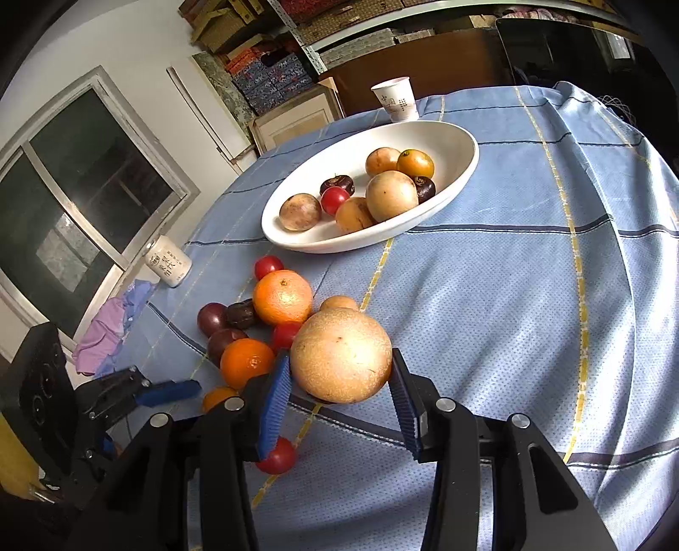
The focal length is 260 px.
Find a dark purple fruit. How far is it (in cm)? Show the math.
Position in the image: (343, 180)
Edge pixels: (321, 185), (354, 185)
Span in pixels = 354 - 321 = 33 px
True span: about 3.7 cm
Distance from the camera = focal length * true span / span in pixels = 260 * 3.7 / 33 = 29.2 cm
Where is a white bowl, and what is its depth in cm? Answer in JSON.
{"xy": [449, 144], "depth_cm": 25.4}
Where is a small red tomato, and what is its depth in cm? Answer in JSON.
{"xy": [279, 462], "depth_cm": 12.7}
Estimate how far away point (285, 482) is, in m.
0.132
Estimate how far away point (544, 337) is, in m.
0.118
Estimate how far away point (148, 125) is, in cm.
93.1
